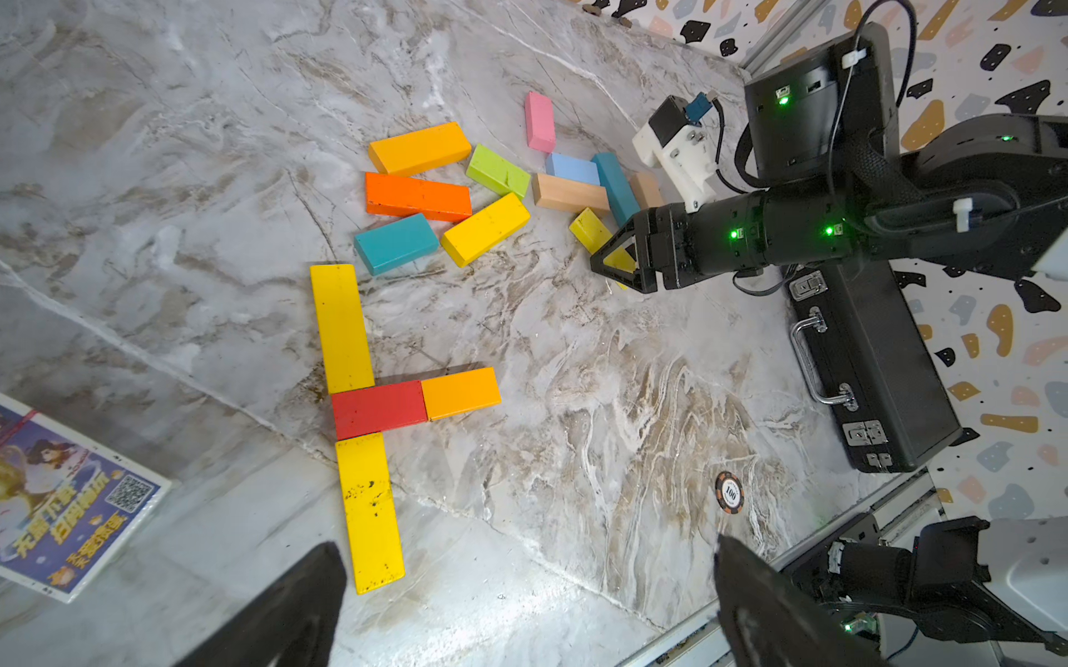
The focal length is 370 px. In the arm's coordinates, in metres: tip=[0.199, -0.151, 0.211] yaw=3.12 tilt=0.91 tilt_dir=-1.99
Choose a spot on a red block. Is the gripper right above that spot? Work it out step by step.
Red block: pixel (376, 408)
Going straight down, the gripper lands at: (400, 517)
Offset right in the image ≈ -0.026 m
Offset up in the image ≈ 0.067 m
Image right, in the arm's axes = (cos(yaw), sin(yaw)) = (cos(3.12), sin(3.12)) = (-1.000, 0.022)
Image up, in the arm's axes = (-sin(yaw), cos(yaw)) = (-0.022, -1.000)
Move = offset right · image right + offset up · image up = -0.026 · (-1.000, 0.022) + 0.067 · (-0.022, -1.000) = (0.025, -0.068) m
Target = tip + move = (0.199, -0.151) + (0.025, -0.068) = (0.224, -0.219) m
Distance to move = √(0.025² + (-0.068)²) = 0.072 m
Lined up (within 0.02 m)? 0.072 ≥ 0.02, so no
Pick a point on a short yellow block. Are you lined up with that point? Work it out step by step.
Short yellow block: pixel (409, 154)
Going straight down, the gripper lands at: (400, 517)
Offset right in the image ≈ -0.026 m, ignoring height (the point only appears right of the landing spot because of the viewpoint)
Offset up in the image ≈ 0.280 m
Image right, in the arm's axes = (cos(yaw), sin(yaw)) = (cos(3.12), sin(3.12)) = (-1.000, 0.022)
Image up, in the arm's axes = (-sin(yaw), cos(yaw)) = (-0.022, -1.000)
Move = offset right · image right + offset up · image up = -0.026 · (-1.000, 0.022) + 0.280 · (-0.022, -1.000) = (0.020, -0.281) m
Target = tip + move = (0.199, -0.151) + (0.020, -0.281) = (0.219, -0.432) m
Distance to move = √(0.020² + (-0.281)²) = 0.282 m
Lined up (within 0.02 m)? 0.282 ≥ 0.02, so no
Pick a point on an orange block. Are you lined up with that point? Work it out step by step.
Orange block: pixel (398, 195)
Going straight down, the gripper lands at: (400, 517)
Offset right in the image ≈ -0.031 m
Offset up in the image ≈ 0.235 m
Image right, in the arm's axes = (cos(yaw), sin(yaw)) = (cos(3.12), sin(3.12)) = (-1.000, 0.022)
Image up, in the arm's axes = (-sin(yaw), cos(yaw)) = (-0.022, -1.000)
Move = offset right · image right + offset up · image up = -0.031 · (-1.000, 0.022) + 0.235 · (-0.022, -1.000) = (0.026, -0.236) m
Target = tip + move = (0.199, -0.151) + (0.026, -0.236) = (0.225, -0.387) m
Distance to move = √(0.026² + (-0.236)²) = 0.237 m
Lined up (within 0.02 m)? 0.237 ≥ 0.02, so no
